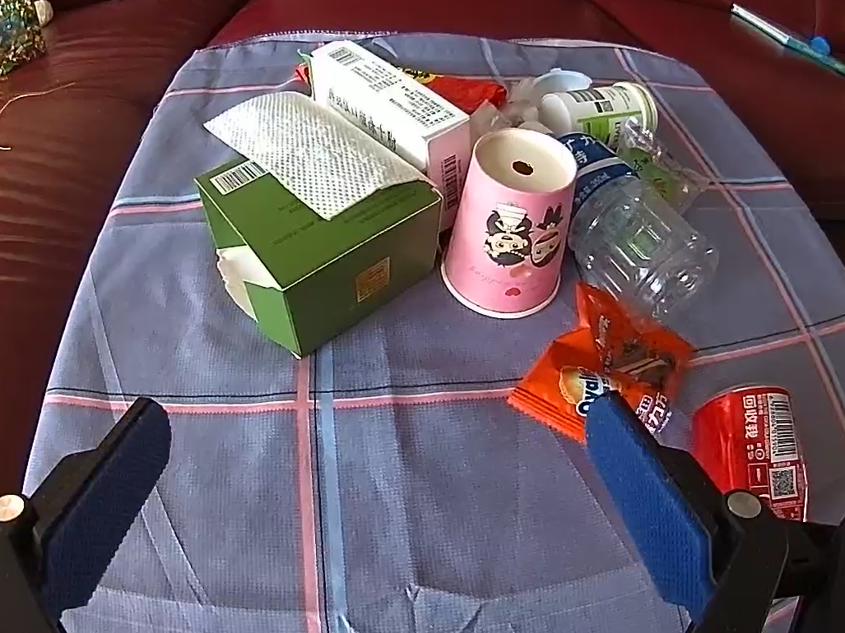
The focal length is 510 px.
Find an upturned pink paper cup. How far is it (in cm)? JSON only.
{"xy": [509, 223], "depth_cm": 23.4}
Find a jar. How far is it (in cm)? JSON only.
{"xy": [7, 25], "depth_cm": 52.0}
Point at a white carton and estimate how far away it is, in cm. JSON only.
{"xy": [394, 112], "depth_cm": 27.0}
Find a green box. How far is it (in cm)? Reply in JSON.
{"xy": [320, 243], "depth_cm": 23.1}
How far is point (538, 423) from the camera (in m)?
0.234
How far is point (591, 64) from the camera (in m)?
0.475
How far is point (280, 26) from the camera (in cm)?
66.4
